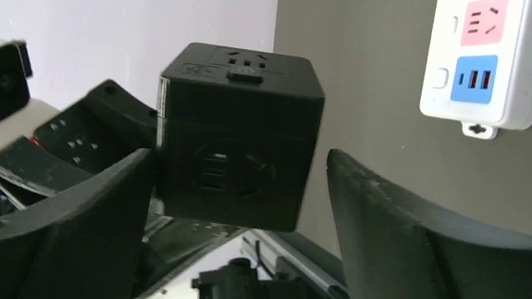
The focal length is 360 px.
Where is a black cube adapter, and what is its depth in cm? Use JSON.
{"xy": [241, 109], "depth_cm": 12.5}
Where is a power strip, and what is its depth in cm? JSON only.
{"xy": [487, 49], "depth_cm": 25.3}
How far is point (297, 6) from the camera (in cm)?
67.6
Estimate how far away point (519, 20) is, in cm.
23.4
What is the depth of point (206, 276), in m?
0.459
